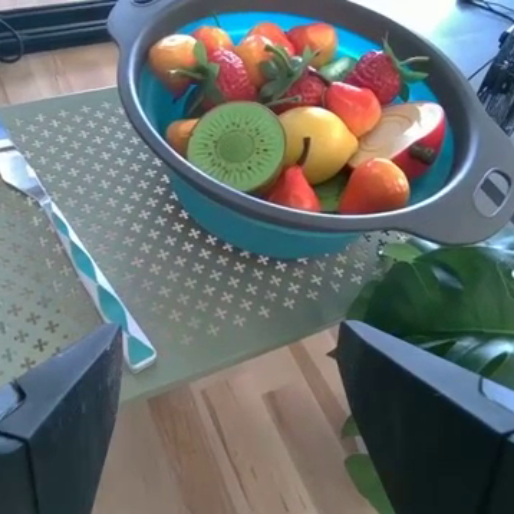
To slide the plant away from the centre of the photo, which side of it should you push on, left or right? left
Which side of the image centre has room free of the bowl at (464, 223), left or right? left
